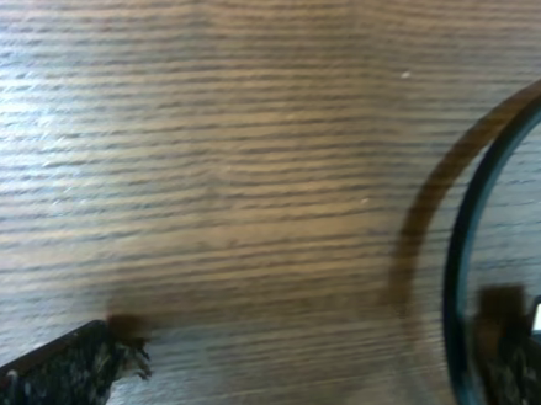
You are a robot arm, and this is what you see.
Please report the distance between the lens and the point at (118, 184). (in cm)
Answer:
Roughly 9.8 centimeters.
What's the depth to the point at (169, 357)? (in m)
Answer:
Roughly 0.105 meters.
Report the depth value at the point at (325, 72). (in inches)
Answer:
Roughly 3.8 inches.
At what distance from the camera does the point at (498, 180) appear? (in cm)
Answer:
Roughly 10.4 centimeters.
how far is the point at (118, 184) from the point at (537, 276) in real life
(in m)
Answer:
Roughly 0.117 meters.
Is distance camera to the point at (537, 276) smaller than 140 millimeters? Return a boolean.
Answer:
True
